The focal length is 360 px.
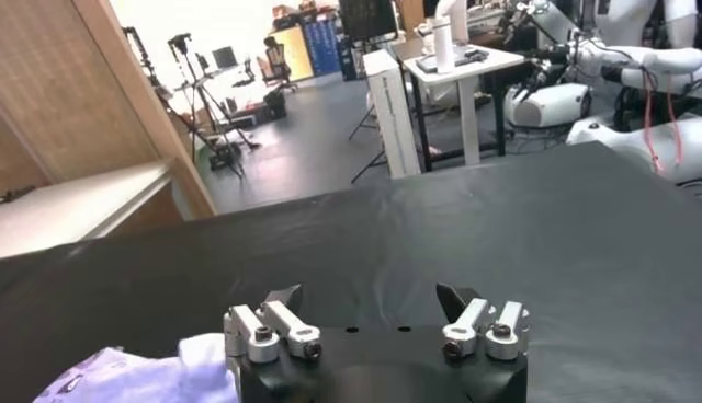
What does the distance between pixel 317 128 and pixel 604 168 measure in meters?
3.844

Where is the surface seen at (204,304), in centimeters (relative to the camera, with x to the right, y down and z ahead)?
(-21.0, 14.0, 51.0)

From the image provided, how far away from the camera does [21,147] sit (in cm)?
151.8

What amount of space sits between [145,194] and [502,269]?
1123 mm

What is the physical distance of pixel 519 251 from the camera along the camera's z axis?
44.4 centimetres

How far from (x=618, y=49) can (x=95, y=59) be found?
77.83 inches

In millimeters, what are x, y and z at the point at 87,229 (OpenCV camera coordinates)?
(-690, 59, 928)

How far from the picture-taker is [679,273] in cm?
35.9

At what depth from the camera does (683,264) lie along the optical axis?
36.7 cm

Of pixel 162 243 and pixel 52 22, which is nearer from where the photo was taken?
pixel 162 243

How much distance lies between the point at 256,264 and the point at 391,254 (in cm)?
21.5

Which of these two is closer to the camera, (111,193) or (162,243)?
(162,243)

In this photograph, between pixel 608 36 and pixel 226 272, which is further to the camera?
pixel 608 36

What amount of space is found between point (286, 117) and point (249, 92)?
1.093m

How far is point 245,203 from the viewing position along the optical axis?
2.924m

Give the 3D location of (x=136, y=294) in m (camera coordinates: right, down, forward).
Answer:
(-0.348, 0.141, 0.576)

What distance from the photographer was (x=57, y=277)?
695 millimetres

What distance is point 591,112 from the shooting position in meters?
2.587

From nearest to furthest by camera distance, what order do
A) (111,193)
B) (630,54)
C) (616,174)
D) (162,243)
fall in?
(616,174) → (162,243) → (111,193) → (630,54)

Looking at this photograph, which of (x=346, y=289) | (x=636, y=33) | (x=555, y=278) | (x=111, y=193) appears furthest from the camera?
(x=636, y=33)

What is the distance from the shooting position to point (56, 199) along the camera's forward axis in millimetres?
1233

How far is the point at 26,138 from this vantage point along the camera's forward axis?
1.506m

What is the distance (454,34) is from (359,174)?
1104mm
